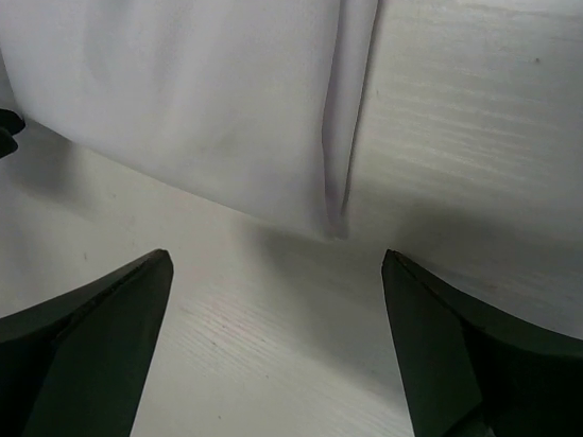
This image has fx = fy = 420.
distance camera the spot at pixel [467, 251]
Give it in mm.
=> 131
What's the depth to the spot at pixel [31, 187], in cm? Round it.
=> 31
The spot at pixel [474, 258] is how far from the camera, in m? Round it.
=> 0.13
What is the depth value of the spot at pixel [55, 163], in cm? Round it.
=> 27
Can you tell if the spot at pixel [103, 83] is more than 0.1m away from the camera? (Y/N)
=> Y.
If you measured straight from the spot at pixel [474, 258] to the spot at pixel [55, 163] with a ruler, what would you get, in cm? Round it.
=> 26
